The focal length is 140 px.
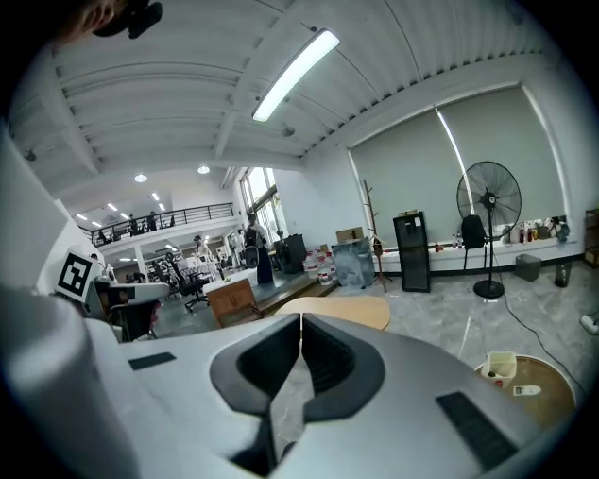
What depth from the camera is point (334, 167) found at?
2763 millimetres

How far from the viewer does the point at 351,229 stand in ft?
8.862

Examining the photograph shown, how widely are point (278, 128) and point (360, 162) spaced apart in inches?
65.32

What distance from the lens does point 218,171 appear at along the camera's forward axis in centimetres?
670.9

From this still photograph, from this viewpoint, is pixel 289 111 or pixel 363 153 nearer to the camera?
pixel 289 111

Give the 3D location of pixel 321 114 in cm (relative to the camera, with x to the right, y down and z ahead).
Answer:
(36.0, -204.9, 189.6)

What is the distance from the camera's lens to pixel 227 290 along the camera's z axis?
5.608ft

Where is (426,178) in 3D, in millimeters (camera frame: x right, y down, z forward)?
(2025, -991, 1728)

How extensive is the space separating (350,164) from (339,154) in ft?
1.097

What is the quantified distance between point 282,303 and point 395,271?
6.748 ft

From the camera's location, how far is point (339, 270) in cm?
254.3

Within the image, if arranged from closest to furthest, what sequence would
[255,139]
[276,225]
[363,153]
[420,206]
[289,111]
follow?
[289,111], [420,206], [255,139], [363,153], [276,225]

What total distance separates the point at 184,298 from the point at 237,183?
5482 millimetres

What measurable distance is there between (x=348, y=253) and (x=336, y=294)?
73.2 cm

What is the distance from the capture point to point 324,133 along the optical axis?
246.8 centimetres

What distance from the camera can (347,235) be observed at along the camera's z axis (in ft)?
9.170

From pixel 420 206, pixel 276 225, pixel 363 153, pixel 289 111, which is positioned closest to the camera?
pixel 289 111

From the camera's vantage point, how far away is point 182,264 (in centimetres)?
306.1

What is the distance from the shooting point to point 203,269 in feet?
10.700

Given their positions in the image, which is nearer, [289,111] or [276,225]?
[289,111]

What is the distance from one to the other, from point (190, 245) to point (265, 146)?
638.6 cm

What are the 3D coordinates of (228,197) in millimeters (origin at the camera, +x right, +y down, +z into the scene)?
(-3745, -2193, 6903)
